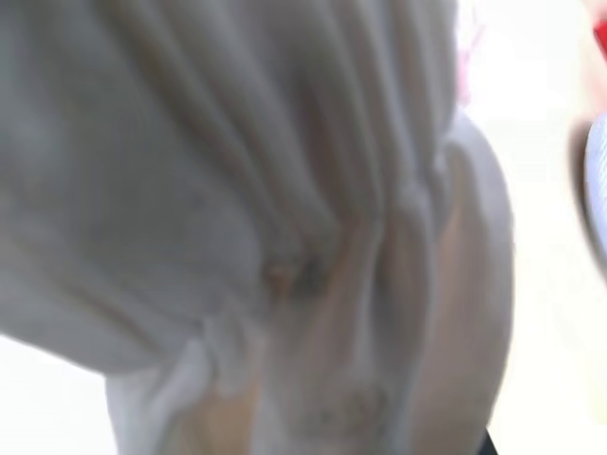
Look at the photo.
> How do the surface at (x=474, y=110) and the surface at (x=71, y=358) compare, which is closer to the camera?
surface at (x=71, y=358)
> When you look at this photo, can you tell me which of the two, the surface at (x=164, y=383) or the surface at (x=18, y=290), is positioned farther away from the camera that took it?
surface at (x=164, y=383)
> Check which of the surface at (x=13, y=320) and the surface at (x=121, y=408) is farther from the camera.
surface at (x=121, y=408)
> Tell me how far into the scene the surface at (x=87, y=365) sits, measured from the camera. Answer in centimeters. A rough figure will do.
15
